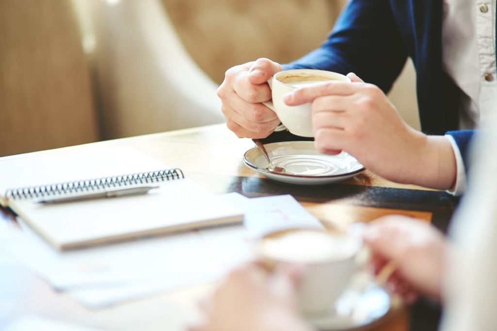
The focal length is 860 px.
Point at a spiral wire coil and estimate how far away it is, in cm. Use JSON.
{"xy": [94, 184], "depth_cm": 97.9}
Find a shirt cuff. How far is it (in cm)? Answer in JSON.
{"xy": [458, 170], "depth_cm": 99.0}
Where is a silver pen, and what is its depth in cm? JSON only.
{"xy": [98, 194], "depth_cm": 95.2}
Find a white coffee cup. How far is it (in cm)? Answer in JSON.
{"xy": [317, 262], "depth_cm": 71.9}
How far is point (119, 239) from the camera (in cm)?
86.4
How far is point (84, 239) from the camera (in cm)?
84.8
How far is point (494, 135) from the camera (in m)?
0.622
